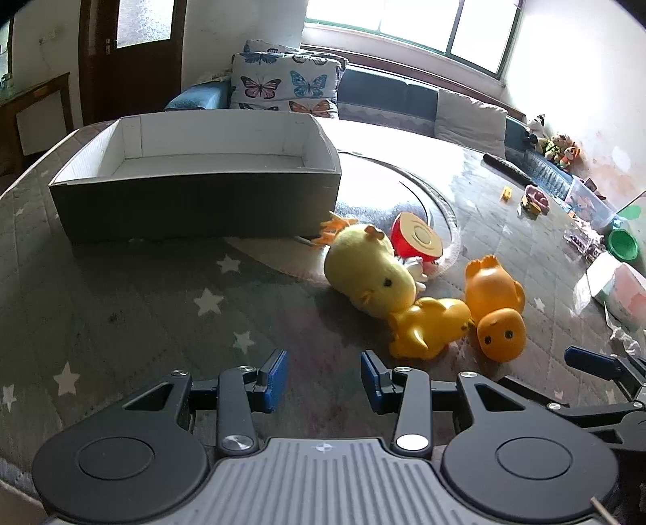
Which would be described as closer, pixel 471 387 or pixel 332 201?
pixel 471 387

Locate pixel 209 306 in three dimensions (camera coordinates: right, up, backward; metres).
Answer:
(-0.085, -0.016, -0.209)

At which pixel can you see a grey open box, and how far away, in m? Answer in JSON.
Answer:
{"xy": [194, 202], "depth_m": 0.224}

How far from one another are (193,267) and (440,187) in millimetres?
379

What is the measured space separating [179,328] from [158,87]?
2214mm

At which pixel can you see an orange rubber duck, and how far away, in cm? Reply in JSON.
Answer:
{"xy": [495, 303], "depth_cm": 21.5}

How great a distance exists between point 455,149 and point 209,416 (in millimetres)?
731

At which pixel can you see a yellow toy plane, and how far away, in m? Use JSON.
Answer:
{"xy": [428, 327], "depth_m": 0.191}

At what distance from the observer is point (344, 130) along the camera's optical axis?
0.544 meters

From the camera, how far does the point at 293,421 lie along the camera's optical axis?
0.537 ft

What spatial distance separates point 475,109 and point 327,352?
213.5 centimetres

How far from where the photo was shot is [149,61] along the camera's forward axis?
137.6cm

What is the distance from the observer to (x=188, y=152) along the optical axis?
355 millimetres

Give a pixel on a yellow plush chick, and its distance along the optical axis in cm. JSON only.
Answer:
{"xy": [368, 271], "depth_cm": 20.3}

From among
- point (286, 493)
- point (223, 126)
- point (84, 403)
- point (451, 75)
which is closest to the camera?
point (286, 493)

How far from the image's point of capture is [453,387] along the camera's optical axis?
9.1cm

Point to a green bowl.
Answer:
[624, 244]

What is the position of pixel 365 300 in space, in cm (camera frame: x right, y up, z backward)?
(2.7, -1.1, -20.0)

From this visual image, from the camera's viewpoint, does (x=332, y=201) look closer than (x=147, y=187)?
No

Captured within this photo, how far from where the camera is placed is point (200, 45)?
1.307m

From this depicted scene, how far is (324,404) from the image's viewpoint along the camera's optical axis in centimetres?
17.6

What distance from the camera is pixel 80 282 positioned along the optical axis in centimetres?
19.6
